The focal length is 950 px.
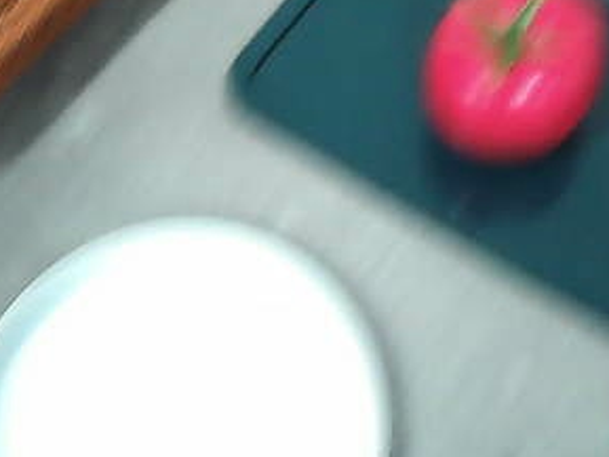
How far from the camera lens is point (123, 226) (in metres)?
0.47

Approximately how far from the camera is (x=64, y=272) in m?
0.44

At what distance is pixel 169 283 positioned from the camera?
0.45m

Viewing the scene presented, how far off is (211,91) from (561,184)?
0.18 meters

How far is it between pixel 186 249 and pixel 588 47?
20.1 centimetres

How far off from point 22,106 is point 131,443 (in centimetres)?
19.3

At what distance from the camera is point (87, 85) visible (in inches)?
19.71

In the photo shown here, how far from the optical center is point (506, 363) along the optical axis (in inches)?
16.60

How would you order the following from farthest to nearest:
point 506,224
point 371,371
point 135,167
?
point 135,167, point 506,224, point 371,371

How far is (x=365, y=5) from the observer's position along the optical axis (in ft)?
1.64

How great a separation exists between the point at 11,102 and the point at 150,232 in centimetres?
12.3

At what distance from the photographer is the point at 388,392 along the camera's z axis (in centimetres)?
42.1

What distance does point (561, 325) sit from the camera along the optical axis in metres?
0.43

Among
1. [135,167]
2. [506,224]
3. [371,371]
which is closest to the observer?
[371,371]

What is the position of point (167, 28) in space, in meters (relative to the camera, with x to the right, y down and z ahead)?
(-0.075, -0.109, 0.510)

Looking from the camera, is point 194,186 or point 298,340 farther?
point 194,186

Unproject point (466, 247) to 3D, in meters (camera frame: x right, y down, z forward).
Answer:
(0.075, 0.009, 0.443)

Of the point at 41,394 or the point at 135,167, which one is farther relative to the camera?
the point at 135,167

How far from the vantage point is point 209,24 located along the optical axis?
0.51 m

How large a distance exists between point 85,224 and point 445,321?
7.13 inches

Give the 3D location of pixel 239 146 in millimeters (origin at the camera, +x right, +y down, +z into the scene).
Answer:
(-33, -42, 477)

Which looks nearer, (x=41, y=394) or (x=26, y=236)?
(x=41, y=394)

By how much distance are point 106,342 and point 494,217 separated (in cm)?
18.8
